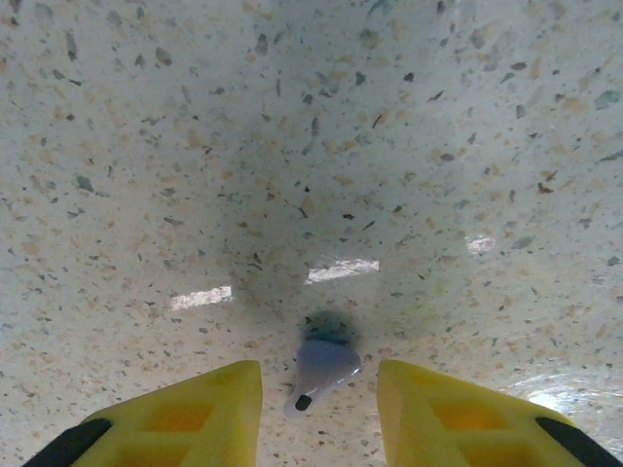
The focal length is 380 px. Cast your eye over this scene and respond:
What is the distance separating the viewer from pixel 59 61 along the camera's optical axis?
0.240ft

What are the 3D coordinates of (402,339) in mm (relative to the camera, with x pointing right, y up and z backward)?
(24, -27, -100)

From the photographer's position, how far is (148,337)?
10.8cm

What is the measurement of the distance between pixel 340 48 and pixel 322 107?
0.011 meters

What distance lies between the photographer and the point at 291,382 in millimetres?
112

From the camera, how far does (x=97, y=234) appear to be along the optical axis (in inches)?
3.63

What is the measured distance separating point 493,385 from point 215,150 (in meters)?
0.096

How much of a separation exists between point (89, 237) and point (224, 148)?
0.142ft

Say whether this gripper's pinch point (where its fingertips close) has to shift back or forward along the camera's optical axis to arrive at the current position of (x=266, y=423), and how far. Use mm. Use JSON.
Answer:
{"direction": "forward", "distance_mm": 29}

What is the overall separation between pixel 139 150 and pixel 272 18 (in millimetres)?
38

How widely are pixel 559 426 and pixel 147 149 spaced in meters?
0.091

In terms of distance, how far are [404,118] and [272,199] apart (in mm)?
32

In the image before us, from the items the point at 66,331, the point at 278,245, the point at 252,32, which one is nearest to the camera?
the point at 252,32

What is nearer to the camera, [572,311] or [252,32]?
[252,32]

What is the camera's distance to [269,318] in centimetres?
10.0

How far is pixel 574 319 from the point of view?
92 millimetres

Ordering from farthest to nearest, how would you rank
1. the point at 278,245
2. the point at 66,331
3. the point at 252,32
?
the point at 66,331
the point at 278,245
the point at 252,32

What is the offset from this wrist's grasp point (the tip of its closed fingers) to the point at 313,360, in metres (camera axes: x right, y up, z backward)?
(-0.001, 0.004, -0.002)

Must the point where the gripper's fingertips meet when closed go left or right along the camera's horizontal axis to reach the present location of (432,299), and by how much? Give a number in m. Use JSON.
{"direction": "right", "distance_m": 0.028}

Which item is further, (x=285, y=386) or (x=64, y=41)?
(x=285, y=386)

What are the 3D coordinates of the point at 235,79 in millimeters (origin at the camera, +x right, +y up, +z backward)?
(-15, 30, -72)

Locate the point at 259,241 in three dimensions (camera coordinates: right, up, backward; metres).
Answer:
(-0.012, -0.001, -0.089)

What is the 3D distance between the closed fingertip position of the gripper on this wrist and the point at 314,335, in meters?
0.012

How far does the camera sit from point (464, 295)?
0.300ft

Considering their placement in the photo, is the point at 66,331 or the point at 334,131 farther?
the point at 66,331

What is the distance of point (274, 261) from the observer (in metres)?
0.091

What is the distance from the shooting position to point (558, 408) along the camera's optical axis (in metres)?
0.108
